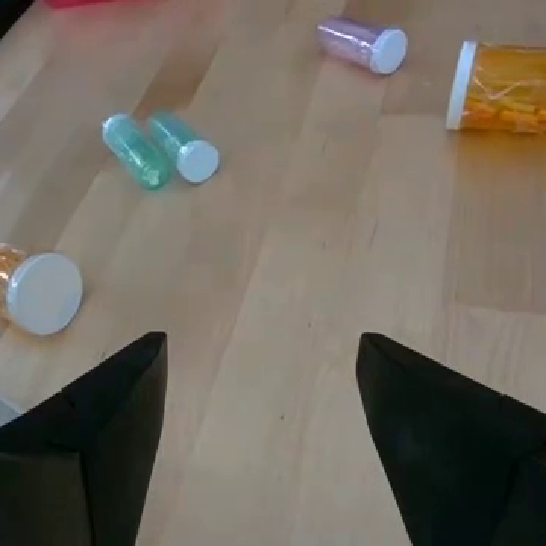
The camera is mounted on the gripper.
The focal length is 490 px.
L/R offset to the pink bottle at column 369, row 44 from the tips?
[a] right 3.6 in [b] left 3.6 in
a
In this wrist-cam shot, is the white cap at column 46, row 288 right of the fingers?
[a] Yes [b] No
b
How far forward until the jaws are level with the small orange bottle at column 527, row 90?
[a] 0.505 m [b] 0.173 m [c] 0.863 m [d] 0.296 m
b
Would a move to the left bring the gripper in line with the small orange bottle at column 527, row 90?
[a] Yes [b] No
b
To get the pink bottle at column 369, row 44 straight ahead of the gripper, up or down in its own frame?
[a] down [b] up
b
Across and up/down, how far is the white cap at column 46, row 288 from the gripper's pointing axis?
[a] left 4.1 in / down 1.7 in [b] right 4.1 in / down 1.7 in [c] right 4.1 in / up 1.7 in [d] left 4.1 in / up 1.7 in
a
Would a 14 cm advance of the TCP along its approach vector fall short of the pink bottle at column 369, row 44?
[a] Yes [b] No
a
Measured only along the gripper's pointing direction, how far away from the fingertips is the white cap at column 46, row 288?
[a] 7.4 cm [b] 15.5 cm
b
